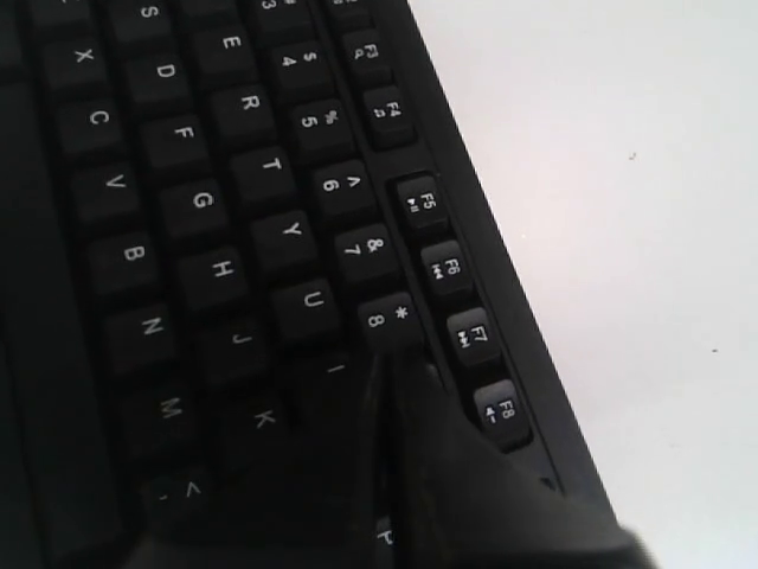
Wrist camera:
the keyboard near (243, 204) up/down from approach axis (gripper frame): 4 cm up
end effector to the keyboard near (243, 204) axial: 4 cm
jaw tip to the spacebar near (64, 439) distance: 7 cm
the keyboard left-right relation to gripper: left
